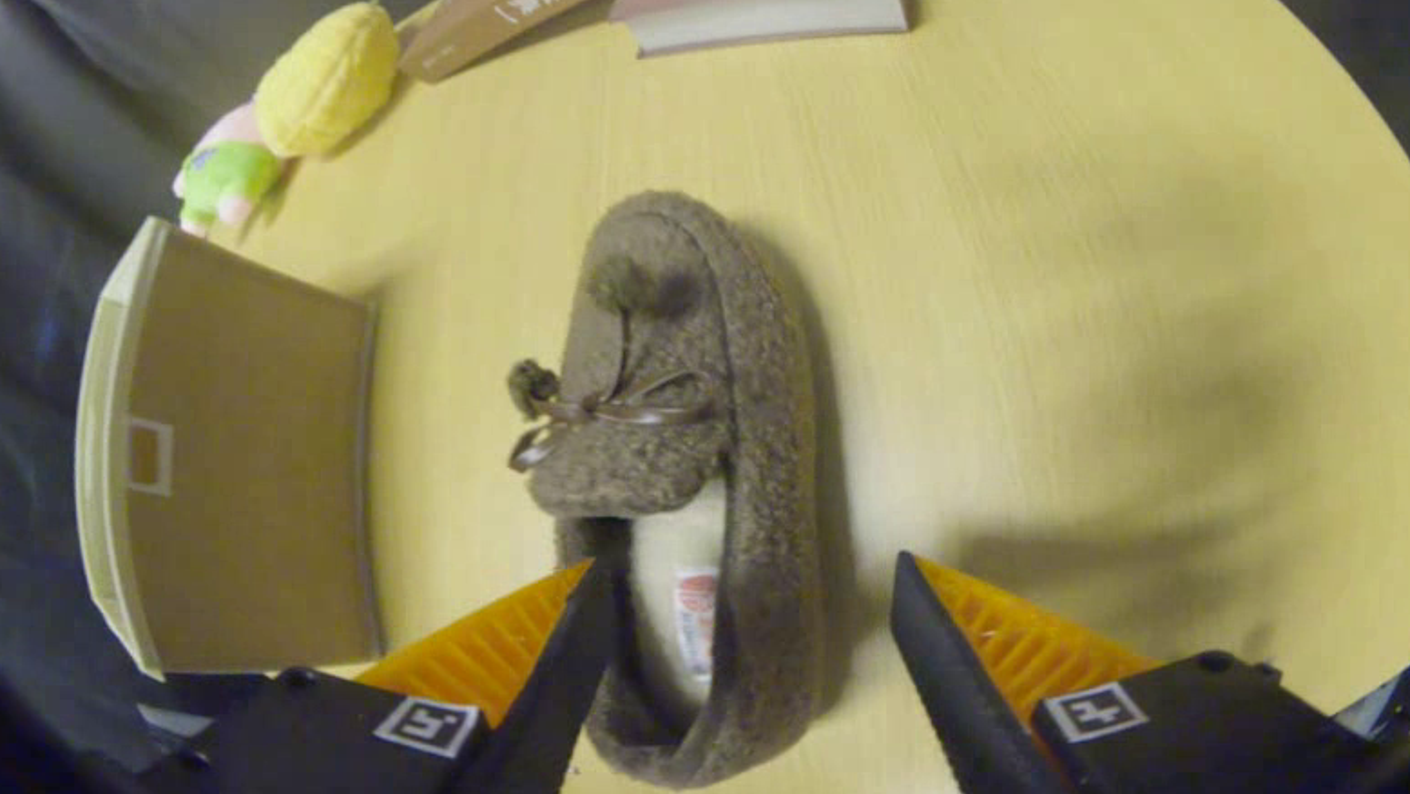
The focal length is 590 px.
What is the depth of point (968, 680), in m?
0.084
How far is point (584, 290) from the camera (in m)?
0.194
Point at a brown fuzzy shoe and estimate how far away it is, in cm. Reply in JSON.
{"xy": [664, 455], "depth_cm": 15.6}
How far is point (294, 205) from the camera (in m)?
0.466
